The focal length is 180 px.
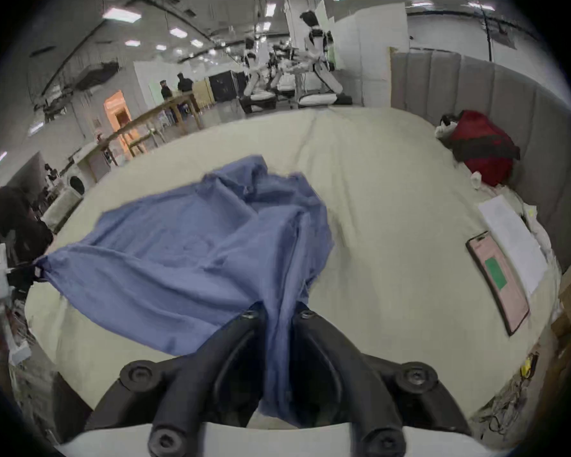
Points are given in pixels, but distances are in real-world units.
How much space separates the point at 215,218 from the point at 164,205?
0.17m

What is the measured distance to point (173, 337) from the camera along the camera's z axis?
5.24 inches

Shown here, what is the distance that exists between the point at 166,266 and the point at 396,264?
0.991ft

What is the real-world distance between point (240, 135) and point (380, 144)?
0.49 metres

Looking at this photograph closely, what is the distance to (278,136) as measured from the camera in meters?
0.53

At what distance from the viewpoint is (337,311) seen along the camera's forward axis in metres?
0.17

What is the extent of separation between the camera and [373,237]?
0.725ft

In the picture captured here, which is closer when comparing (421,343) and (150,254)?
(421,343)

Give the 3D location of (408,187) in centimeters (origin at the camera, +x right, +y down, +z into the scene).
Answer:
(22.6, -7.4, 27.9)

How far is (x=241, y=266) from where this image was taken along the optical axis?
154 millimetres

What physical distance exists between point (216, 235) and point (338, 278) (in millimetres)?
169

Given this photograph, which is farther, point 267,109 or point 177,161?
point 267,109

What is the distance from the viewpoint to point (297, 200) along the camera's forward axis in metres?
0.26

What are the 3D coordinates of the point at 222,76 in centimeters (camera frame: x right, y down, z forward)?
(-241.1, -601.0, 523.9)

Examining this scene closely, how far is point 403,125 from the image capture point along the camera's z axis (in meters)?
0.52

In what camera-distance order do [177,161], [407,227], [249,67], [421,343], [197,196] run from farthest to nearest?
[249,67]
[177,161]
[197,196]
[407,227]
[421,343]

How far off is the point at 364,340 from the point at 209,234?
0.745ft

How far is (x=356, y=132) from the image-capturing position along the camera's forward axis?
1.579ft

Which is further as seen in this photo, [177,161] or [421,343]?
[177,161]

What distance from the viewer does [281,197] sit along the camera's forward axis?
0.27 meters

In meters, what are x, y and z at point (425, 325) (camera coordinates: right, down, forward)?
(0.147, 0.101, 0.136)

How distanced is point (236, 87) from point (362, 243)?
8.21 meters

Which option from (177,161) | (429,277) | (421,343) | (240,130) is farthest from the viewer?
(240,130)
